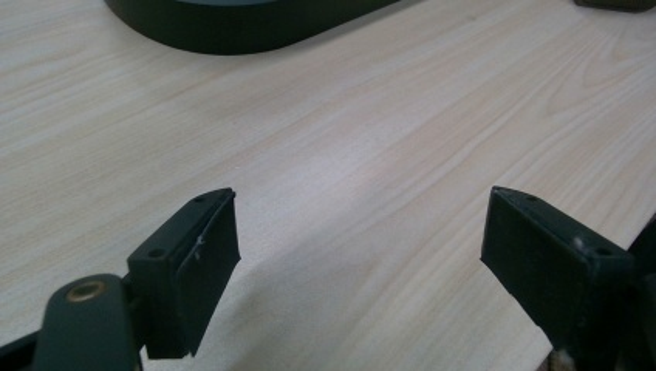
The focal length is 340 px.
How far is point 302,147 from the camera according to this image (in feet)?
0.528

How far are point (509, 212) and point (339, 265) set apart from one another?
0.238 ft

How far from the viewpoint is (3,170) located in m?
0.138

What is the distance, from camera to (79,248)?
5.05 inches

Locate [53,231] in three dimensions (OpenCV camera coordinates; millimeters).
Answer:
(-107, 18, 130)

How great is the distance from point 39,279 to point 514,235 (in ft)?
0.521

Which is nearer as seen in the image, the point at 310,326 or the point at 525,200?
the point at 525,200

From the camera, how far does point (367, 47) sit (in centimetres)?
19.7

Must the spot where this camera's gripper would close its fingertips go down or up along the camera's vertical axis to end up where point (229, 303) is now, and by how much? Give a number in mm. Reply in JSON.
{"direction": "down", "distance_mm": 37}

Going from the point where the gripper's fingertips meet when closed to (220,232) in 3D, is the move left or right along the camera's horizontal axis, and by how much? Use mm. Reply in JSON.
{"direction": "left", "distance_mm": 37}

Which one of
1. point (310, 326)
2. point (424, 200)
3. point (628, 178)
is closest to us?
point (310, 326)

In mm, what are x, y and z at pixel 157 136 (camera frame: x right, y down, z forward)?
(-78, -22, 153)

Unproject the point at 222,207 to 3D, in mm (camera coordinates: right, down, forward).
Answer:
(-28, 6, 87)

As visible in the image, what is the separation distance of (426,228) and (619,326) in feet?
0.290

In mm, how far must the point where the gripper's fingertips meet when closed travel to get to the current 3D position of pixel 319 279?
39

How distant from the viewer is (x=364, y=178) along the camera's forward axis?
0.158m

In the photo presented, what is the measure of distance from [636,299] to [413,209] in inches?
3.73

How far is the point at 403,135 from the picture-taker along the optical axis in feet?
0.563

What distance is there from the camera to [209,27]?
16.3cm

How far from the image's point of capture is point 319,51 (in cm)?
19.0

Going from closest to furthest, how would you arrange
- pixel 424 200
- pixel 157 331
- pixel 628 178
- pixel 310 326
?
1. pixel 157 331
2. pixel 310 326
3. pixel 424 200
4. pixel 628 178

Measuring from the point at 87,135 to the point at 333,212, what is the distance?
11.5 centimetres

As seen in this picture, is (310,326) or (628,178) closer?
(310,326)

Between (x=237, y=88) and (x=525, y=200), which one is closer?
(x=525, y=200)

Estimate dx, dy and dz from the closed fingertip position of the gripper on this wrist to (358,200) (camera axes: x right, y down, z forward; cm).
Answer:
(0.4, -0.1, 3.9)

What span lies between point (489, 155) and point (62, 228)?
0.640 feet

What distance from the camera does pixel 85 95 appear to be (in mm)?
158
